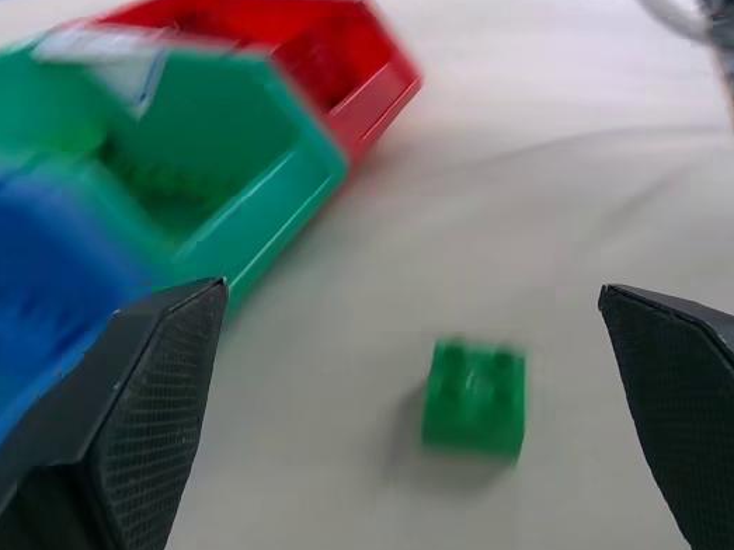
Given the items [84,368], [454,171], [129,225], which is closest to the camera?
[84,368]

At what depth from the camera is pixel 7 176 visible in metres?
0.164

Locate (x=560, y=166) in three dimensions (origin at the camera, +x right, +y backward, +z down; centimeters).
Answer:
(11.4, -32.3, -6.4)

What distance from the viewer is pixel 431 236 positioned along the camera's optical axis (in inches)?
10.85

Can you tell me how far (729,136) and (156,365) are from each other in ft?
1.277

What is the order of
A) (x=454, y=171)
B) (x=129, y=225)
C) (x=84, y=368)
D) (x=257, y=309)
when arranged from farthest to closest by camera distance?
(x=454, y=171)
(x=257, y=309)
(x=129, y=225)
(x=84, y=368)

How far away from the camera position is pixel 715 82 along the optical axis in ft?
1.355

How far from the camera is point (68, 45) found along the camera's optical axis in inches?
11.10

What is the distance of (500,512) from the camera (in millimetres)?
168

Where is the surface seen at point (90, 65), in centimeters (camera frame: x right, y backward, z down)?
(-14.4, -28.6, -11.0)

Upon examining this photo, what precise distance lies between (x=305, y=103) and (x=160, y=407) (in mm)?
219

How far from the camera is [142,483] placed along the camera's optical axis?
66 mm

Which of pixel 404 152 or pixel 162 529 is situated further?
pixel 404 152

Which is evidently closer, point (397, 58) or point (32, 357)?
point (32, 357)

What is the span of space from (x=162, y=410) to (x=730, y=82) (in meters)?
0.486

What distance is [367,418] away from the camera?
19.6cm

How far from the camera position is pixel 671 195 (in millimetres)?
295

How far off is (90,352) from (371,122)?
0.846 feet

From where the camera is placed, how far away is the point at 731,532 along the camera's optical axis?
66 millimetres

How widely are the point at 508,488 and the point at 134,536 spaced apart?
0.136 metres

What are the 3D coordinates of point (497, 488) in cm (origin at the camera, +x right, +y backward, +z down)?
(4.1, -17.4, 6.8)

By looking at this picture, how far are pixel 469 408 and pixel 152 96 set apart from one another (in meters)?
0.226
